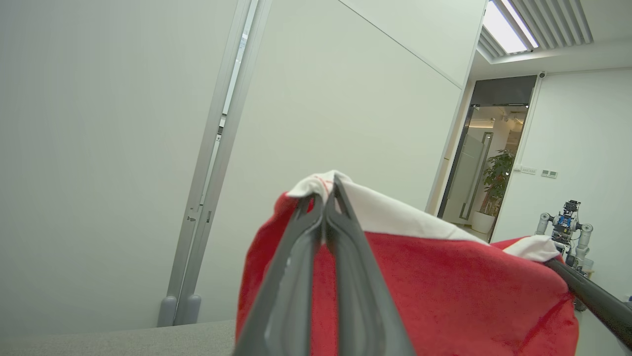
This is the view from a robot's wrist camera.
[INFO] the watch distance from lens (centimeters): not visible
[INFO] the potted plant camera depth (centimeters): 362
